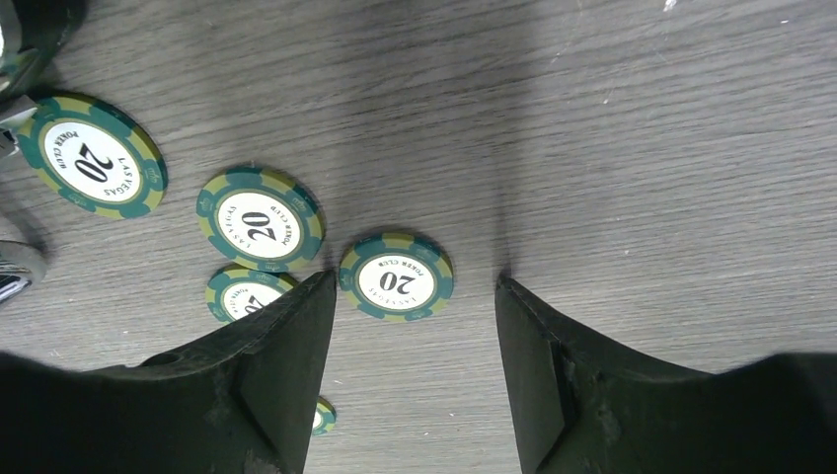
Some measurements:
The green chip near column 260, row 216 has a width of 4 cm.
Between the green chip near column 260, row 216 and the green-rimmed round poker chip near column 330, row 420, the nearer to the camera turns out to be the green chip.
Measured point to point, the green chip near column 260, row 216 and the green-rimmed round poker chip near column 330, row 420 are 12 cm apart.
